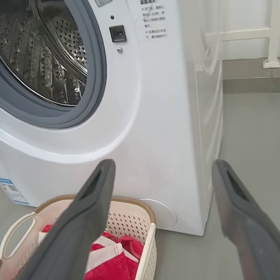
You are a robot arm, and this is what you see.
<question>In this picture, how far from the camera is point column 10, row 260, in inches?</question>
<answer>~19.8 in</answer>
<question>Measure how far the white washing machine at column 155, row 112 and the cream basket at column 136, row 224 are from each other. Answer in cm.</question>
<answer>~27.5 cm</answer>
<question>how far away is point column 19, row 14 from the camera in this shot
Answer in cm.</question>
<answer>~60.3 cm</answer>
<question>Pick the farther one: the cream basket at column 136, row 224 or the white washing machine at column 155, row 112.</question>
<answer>the cream basket</answer>
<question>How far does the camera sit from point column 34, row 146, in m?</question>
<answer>~0.592 m</answer>
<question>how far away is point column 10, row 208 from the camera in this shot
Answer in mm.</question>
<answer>~811 mm</answer>
